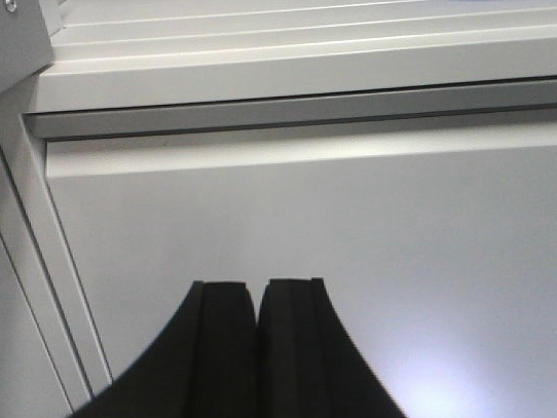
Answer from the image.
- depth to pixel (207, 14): 36.4 centimetres
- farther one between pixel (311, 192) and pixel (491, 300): pixel (491, 300)
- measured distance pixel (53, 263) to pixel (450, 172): 28.9 centimetres
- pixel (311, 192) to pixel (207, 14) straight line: 15.2 centimetres
